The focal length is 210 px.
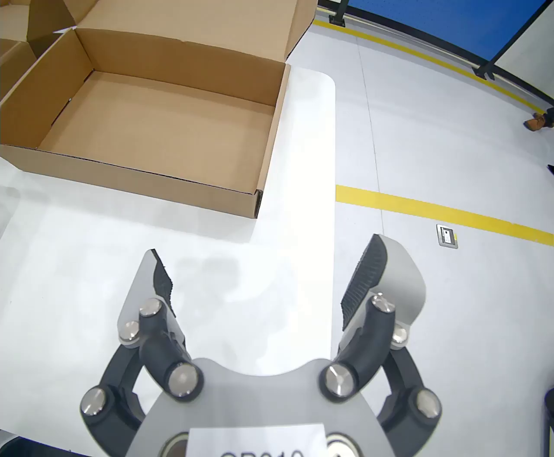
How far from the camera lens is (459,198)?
1.10m

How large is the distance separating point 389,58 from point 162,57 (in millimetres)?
1852

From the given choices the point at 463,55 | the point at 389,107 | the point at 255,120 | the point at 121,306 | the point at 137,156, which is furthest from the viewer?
the point at 463,55

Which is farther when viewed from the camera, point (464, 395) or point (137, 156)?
point (464, 395)

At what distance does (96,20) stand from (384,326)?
1.588ft

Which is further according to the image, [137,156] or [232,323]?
[137,156]

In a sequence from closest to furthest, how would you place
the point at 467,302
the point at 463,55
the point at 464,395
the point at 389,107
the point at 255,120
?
the point at 255,120
the point at 464,395
the point at 467,302
the point at 389,107
the point at 463,55

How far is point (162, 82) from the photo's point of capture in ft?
1.06

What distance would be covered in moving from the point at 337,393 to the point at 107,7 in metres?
0.51

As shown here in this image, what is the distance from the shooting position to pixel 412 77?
55.19 inches

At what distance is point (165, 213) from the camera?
260mm

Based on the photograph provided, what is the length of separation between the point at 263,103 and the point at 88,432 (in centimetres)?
45.1

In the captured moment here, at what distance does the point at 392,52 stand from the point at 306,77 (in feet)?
5.79

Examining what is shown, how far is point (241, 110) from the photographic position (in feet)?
1.07

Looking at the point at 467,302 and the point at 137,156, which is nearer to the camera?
the point at 137,156

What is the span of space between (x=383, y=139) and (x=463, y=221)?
0.61m

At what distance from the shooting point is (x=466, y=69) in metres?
1.58

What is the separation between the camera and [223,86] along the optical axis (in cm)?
31.9

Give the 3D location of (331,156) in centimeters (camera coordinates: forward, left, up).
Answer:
(31.8, -9.7, 10.6)

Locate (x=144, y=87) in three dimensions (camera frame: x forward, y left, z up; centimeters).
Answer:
(31.9, 19.4, 21.8)

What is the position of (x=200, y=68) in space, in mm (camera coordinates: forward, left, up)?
(300, 100, 233)

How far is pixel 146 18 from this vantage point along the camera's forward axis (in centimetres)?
28.0

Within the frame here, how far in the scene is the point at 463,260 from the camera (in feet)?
3.15
